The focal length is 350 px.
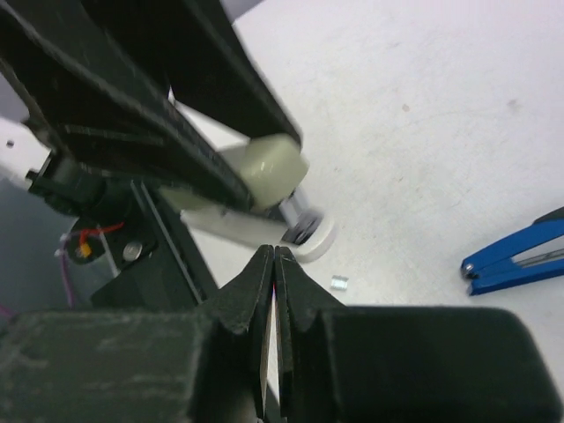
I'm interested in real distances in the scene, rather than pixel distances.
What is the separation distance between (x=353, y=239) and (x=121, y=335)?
1.318 ft

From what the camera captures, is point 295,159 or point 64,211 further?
point 64,211

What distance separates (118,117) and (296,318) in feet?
0.333

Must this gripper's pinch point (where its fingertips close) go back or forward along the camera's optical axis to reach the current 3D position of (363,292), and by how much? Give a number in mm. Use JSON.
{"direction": "forward", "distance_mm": 240}

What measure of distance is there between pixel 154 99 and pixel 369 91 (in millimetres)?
450

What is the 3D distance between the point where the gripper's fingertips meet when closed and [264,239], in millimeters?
13

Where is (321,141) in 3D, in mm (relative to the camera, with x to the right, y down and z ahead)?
(58, -98, 493)

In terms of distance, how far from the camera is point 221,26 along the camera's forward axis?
0.129 meters

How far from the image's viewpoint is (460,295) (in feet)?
1.180

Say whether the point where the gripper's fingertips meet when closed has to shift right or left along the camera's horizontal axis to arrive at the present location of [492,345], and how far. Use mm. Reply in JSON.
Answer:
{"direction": "right", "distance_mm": 22}

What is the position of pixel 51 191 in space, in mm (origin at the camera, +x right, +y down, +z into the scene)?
(-273, -22, 410)

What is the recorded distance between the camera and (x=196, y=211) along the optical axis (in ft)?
0.581

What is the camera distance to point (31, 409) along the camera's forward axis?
0.091ft

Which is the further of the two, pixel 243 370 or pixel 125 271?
pixel 125 271

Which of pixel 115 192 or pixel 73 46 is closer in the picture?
pixel 73 46

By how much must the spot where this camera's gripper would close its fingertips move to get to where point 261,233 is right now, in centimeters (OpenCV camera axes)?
(-0.6, -0.8, 1.1)

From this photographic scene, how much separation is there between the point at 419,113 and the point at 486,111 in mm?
81

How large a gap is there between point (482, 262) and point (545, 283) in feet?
0.218

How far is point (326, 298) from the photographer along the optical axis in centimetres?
9.0

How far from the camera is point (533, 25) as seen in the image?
47.2 cm

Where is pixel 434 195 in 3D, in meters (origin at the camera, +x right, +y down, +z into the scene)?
(0.184, -0.018, 0.413)

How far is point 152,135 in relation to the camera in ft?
0.406

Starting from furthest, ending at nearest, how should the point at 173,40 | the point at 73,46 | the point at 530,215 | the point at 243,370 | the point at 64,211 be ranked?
the point at 64,211, the point at 530,215, the point at 173,40, the point at 73,46, the point at 243,370

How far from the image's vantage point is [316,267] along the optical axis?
418 mm

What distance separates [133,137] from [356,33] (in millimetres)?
534

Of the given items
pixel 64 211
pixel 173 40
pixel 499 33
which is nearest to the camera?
pixel 173 40

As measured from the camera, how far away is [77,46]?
0.337ft
